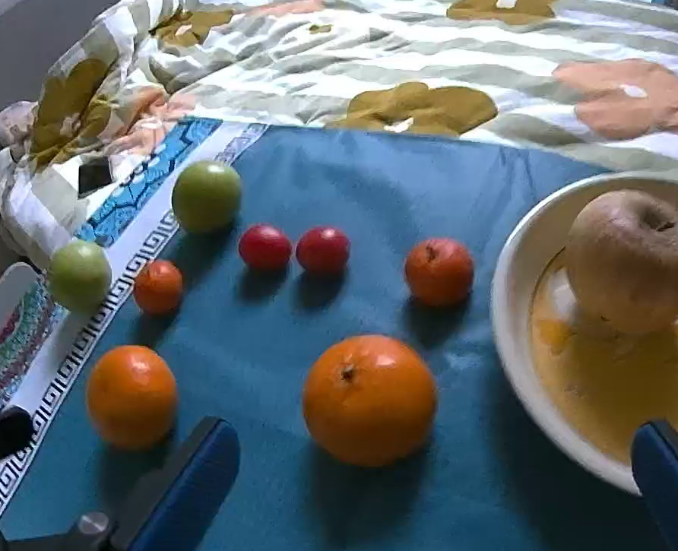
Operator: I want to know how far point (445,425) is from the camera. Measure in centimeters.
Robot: 21.3 cm
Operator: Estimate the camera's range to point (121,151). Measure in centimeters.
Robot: 92.2 cm
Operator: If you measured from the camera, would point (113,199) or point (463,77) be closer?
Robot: Point (113,199)
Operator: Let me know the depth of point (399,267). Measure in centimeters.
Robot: 28.3 cm
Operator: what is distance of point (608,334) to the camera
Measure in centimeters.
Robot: 21.2 cm
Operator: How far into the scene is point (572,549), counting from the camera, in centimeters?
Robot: 15.8 cm
